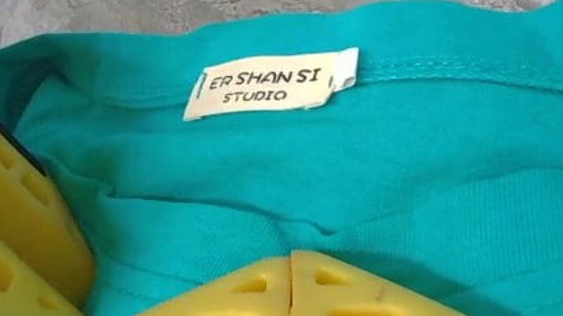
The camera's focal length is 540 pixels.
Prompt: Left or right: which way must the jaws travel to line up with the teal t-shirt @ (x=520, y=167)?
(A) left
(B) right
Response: B

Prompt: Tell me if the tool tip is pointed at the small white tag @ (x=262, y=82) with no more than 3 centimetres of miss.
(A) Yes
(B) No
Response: A

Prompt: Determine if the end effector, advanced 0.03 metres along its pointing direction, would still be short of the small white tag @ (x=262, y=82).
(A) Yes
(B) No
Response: A

